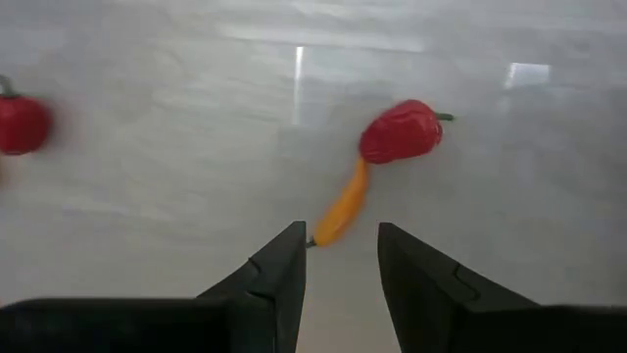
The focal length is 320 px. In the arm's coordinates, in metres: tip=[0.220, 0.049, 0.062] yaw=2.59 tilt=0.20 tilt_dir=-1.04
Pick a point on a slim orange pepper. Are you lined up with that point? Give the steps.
Slim orange pepper: pixel (342, 212)
Spot straight below the gripper: (355, 180)
Error right in the image ≈ -0.006 m
Error up in the image ≈ -0.018 m
Image right, in the arm's axes = (cos(yaw), sin(yaw)) = (cos(2.59), sin(2.59)) = (-0.852, 0.524)
Image up, in the arm's axes = (-sin(yaw), cos(yaw)) = (-0.524, -0.852)
Move = error right × image right + error up × image up = -0.006 × (-0.852, 0.524) + (-0.018) × (-0.524, -0.852) = (0.015, 0.012) m
Target = tip + move = (0.220, 0.049) + (0.015, 0.012) = (0.235, 0.061) m
Length of the move = √(0.015² + 0.012²) = 0.019 m
Lined up (within 0.02 m)? 0.019 < 0.02, so yes
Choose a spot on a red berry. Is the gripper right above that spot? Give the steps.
Red berry: pixel (401, 131)
Spot straight below the gripper: (355, 180)
Error right in the image ≈ 0.022 m
Error up in the image ≈ 0.028 m
Image right, in the arm's axes = (cos(yaw), sin(yaw)) = (cos(2.59), sin(2.59)) = (-0.852, 0.524)
Image up, in the arm's axes = (-sin(yaw), cos(yaw)) = (-0.524, -0.852)
Move = error right × image right + error up × image up = 0.022 × (-0.852, 0.524) + 0.028 × (-0.524, -0.852) = (-0.033, -0.012) m
Target = tip + move = (0.220, 0.049) + (-0.033, -0.012) = (0.187, 0.037) m
Length of the move = √((-0.033)² + (-0.012)²) = 0.035 m
Lined up (within 0.02 m)? 0.035 ≥ 0.02, so no
